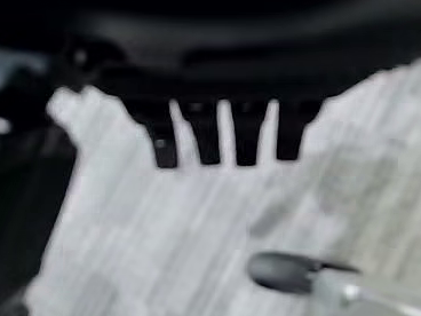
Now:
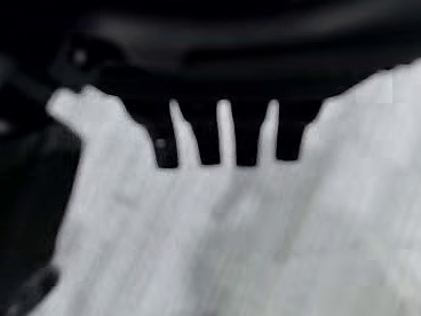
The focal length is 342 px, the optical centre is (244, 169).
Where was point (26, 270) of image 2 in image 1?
on the gripper
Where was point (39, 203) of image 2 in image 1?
on the gripper
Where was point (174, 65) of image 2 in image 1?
on the gripper
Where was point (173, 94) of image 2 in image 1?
on the gripper
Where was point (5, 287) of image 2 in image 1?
on the gripper
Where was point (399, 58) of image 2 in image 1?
on the gripper
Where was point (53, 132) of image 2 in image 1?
on the gripper
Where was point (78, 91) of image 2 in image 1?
on the gripper
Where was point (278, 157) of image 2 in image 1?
on the gripper
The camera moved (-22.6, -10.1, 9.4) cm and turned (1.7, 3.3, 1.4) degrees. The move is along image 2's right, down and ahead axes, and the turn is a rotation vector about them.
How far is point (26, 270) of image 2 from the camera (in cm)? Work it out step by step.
In image 1: it moves with the camera, so can't triangulate
Depth ~ 8.0 cm
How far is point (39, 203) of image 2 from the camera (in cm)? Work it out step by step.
In image 1: it moves with the camera, so can't triangulate
Depth ~ 7.2 cm
